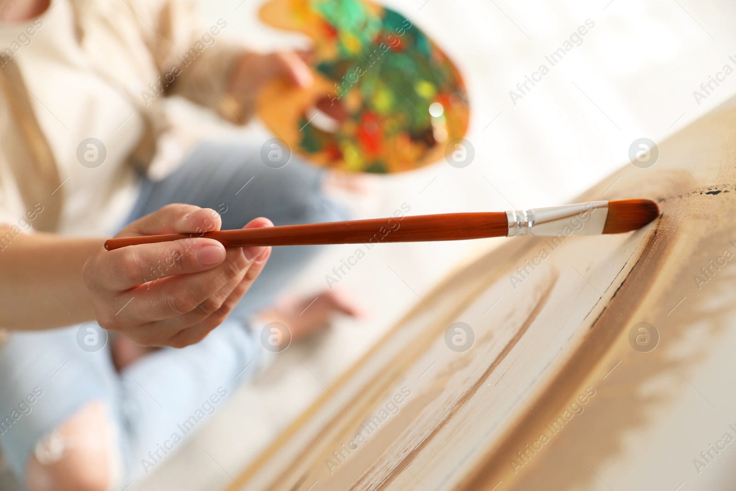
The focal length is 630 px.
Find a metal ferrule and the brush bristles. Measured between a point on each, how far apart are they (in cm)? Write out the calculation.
Metal ferrule: pixel (559, 220), depth ≈ 29.6 cm
Brush bristles: pixel (629, 215), depth ≈ 29.7 cm
Gap across the image ≈ 3.4 cm
Depth gap = 29.7 − 29.6 = 0.1 cm
Distance = √(gap across the image² + depth gap²) = √(3.4² + 0.1²) = 3.4 cm
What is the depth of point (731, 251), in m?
0.26
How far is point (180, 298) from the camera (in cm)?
31.5
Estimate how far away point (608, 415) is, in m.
0.25
